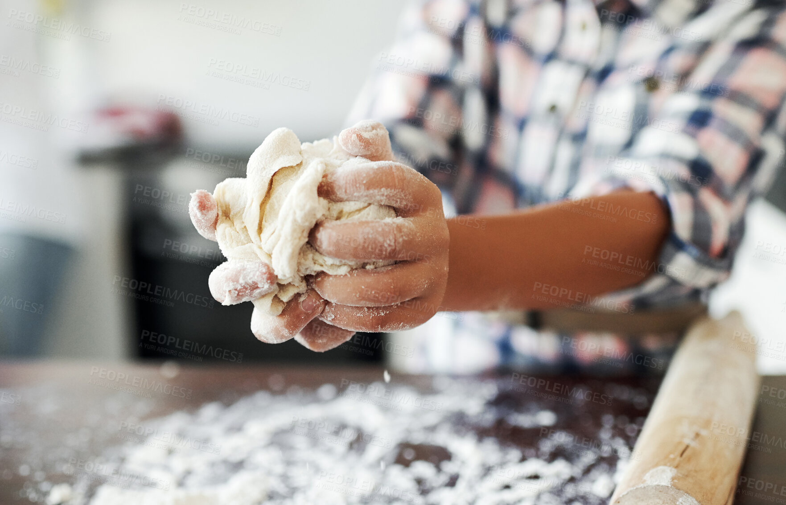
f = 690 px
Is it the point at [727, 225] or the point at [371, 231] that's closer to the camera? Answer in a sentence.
The nearer one is the point at [371, 231].

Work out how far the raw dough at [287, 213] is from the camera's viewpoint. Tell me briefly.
Close to 31.9 centimeters.

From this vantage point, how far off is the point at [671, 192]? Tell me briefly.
Roughly 46.4 centimeters.

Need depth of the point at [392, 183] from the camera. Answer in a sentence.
It's roughly 31.7 centimeters from the lens.

